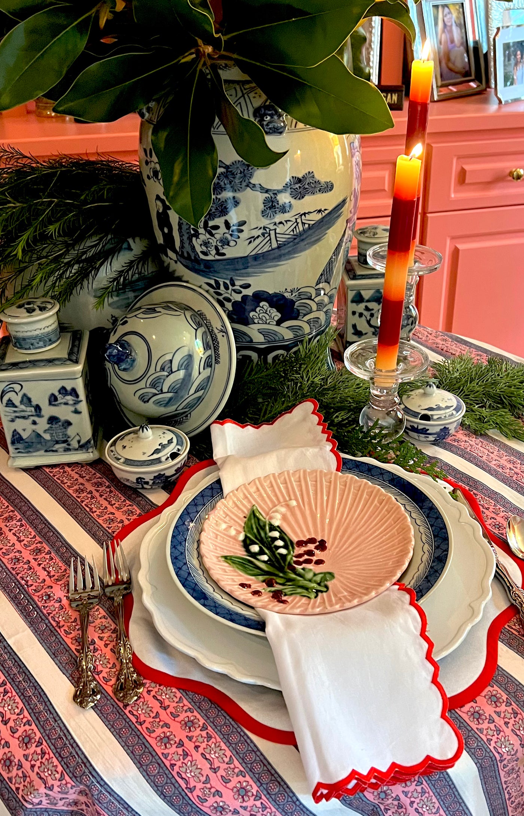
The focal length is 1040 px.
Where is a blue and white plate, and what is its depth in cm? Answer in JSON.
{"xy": [247, 615], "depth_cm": 87.0}
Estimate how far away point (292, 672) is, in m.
0.817
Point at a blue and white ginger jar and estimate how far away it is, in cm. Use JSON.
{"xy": [264, 224], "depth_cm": 112.1}
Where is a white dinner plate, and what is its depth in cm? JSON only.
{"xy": [258, 654], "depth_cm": 86.0}
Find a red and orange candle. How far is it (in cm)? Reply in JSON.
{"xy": [398, 258], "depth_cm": 96.2}
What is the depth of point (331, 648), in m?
0.828
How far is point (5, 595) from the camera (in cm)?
97.1
